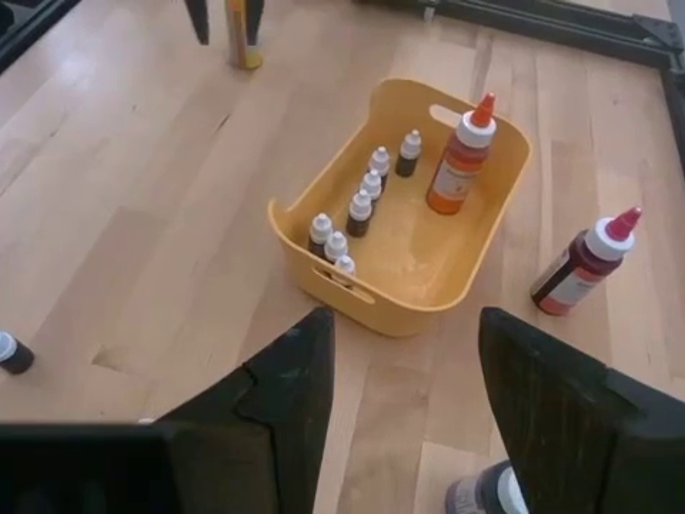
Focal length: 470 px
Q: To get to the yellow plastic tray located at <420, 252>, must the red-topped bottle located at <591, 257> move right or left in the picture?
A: left
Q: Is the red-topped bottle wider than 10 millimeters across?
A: yes
